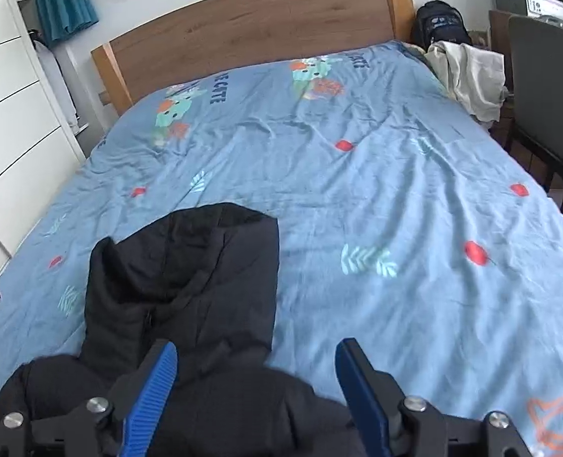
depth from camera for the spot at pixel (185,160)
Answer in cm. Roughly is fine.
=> 84
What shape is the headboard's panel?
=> It is a long, flat rectangle.
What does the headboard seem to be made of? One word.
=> Wood
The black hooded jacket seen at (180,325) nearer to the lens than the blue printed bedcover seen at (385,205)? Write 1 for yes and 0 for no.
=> 1
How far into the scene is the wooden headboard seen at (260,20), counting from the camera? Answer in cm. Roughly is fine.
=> 114
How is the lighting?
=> Bright and fairly even
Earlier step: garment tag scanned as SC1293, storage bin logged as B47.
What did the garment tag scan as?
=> The garment tag scanned as SC1293.
